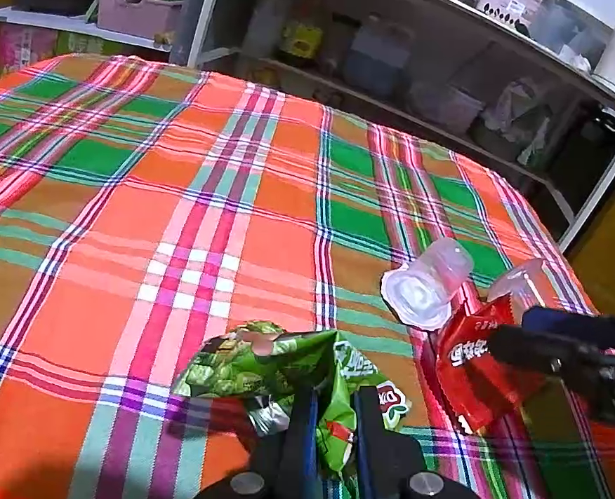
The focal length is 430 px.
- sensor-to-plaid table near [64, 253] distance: 0.187 m.
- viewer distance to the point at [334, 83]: 1.138 m.
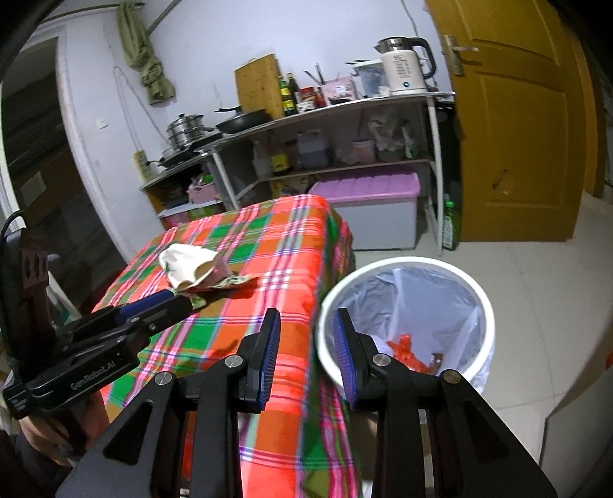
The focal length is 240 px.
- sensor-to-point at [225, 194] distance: 1.166 m.
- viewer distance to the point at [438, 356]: 0.350 m.
